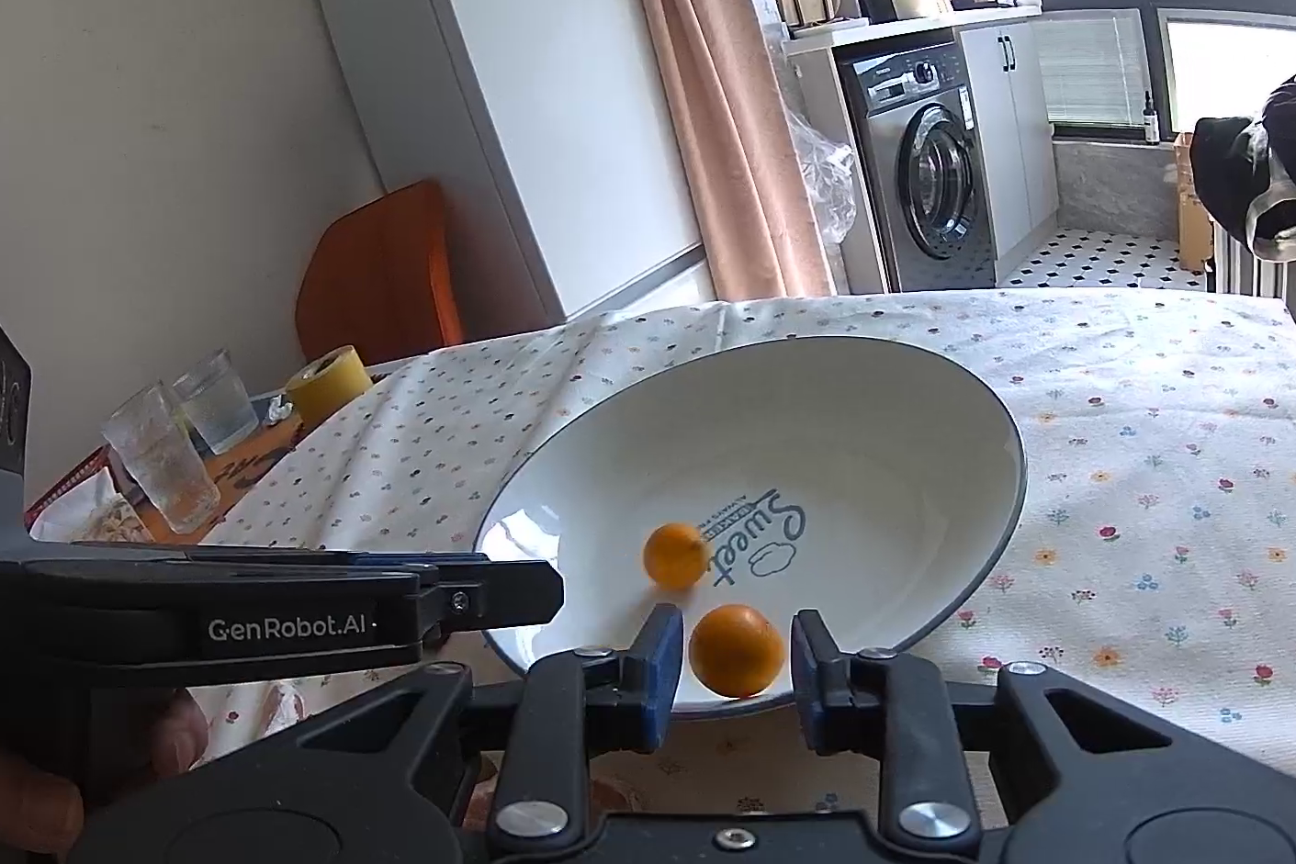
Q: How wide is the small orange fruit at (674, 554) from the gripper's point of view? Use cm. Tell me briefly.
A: 2.5 cm
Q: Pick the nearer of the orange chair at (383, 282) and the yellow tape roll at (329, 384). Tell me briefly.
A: The yellow tape roll.
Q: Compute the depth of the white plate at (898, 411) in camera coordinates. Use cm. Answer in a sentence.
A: Its depth is about 27.6 cm.
